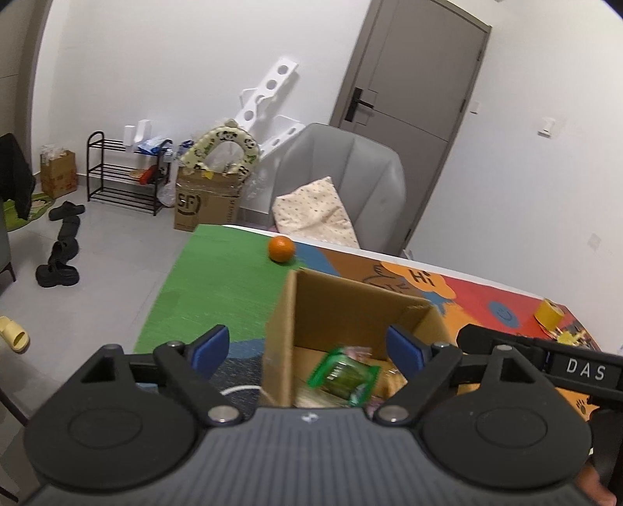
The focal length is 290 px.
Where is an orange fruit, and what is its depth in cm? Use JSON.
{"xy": [281, 249], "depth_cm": 44.3}
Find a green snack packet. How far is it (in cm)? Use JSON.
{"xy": [345, 376], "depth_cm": 23.3}
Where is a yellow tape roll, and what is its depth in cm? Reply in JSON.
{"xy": [549, 313], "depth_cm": 53.0}
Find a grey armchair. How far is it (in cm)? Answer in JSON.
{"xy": [343, 175], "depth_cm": 106.1}
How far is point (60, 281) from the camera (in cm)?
103.9
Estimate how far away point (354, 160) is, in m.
1.040
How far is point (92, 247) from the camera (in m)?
1.343
